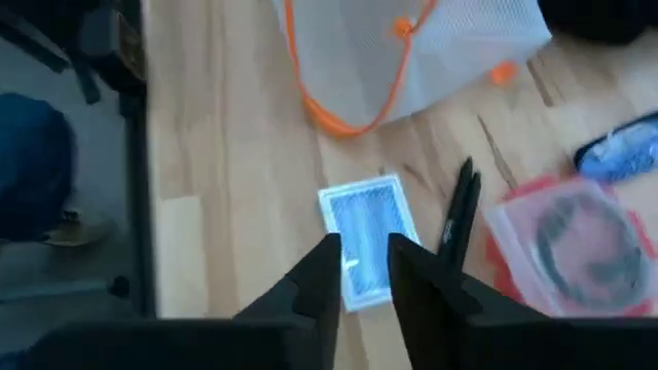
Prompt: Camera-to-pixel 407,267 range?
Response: 3.3 in, roughly.

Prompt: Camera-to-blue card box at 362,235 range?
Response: 9.9 in, roughly.

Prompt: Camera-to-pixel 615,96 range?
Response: 13.0 in, roughly.

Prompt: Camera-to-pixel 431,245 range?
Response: 10.7 in, roughly.

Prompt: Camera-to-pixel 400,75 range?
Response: 12.4 in, roughly.

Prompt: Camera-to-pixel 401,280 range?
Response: 3.5 in, roughly.

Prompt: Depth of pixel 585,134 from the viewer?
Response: About 12.4 in from the camera.

